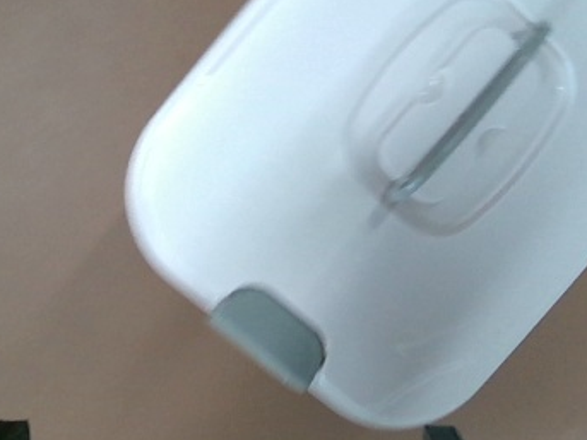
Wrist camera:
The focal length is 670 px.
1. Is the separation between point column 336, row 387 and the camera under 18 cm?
no
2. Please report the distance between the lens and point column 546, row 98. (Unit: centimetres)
I'd estimate 37.1 cm.
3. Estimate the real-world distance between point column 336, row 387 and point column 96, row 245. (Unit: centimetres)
About 21.0 cm apart.
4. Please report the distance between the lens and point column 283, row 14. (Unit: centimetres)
Estimated at 32.8 cm.
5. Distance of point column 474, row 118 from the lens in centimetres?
That's 35.7 cm.
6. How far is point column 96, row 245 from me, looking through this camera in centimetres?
The depth is 47.7 cm.
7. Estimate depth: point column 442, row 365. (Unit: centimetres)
Maybe 38.3 cm.
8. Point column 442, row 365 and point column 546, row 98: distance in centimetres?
Around 16.1 cm, point to point.
